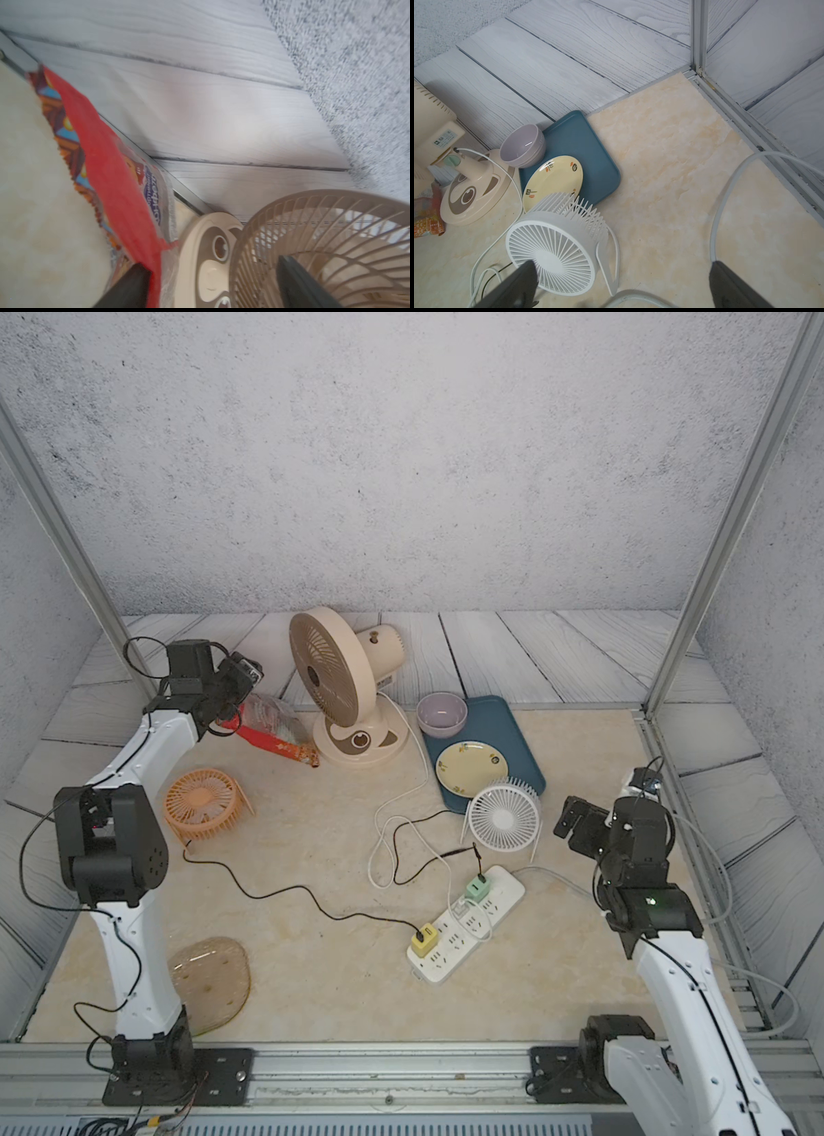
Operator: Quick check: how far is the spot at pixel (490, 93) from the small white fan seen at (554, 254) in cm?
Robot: 43.1 cm.
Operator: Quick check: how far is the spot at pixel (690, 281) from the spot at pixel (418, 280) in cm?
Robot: 57.0 cm.
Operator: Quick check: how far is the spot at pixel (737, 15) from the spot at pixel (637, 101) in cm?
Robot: 25.1 cm.
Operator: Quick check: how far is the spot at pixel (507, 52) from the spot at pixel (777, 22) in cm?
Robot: 52.2 cm.
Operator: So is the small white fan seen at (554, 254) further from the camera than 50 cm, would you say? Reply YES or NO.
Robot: NO.
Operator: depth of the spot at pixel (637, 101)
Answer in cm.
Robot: 46.5 cm.
